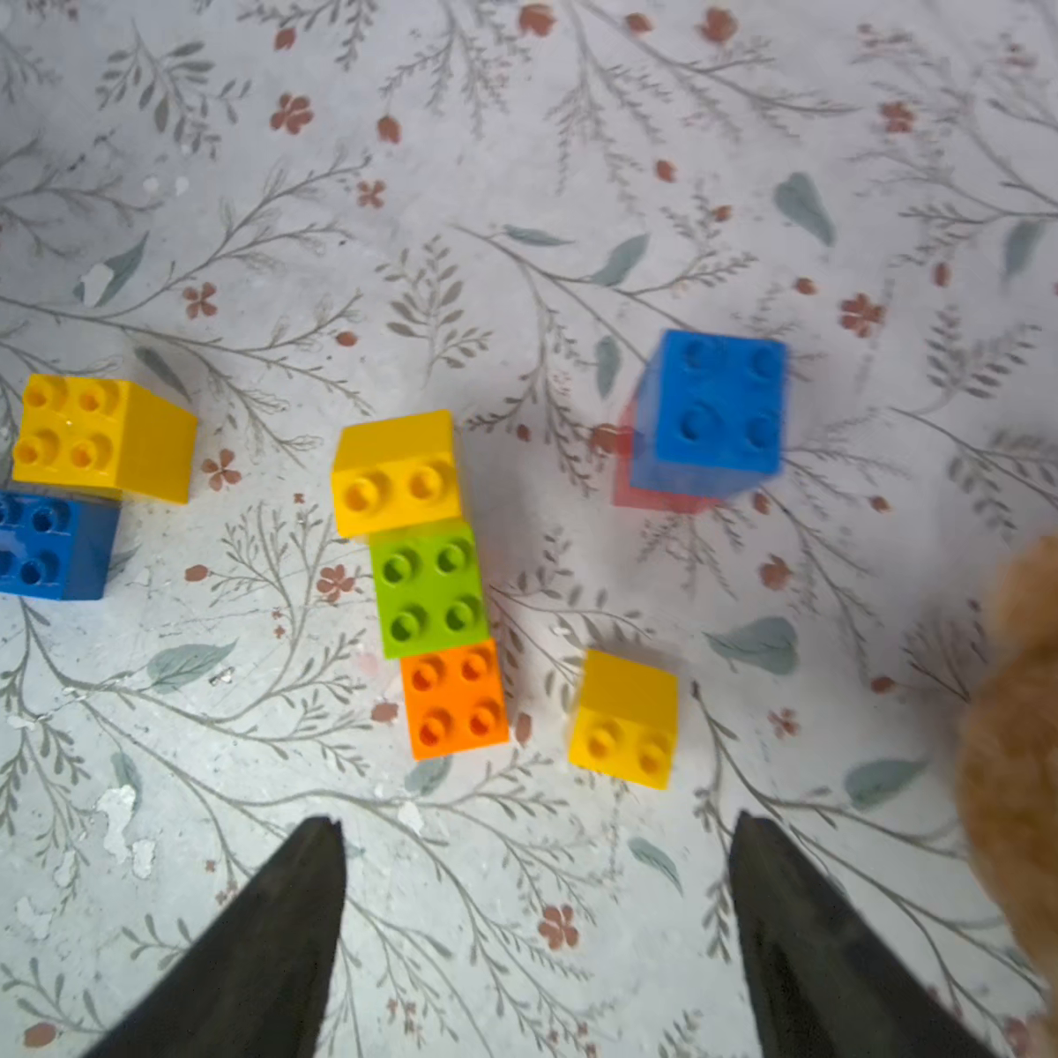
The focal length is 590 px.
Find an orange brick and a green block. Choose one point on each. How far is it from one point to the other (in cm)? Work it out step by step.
Orange brick: at (454, 689), depth ≈ 19.3 cm
Green block: at (425, 563), depth ≈ 17.9 cm
Difference across the image ≈ 4.0 cm
Depth difference = 19.3 - 17.9 = 1.4 cm
Distance = √(difference across the image² + depth difference²) = √(4.0² + 1.4²) = 4.2 cm
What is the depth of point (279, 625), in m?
0.215
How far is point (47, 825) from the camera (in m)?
0.205
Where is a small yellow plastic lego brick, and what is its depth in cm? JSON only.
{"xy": [108, 438], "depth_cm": 18.3}
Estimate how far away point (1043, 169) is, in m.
0.240
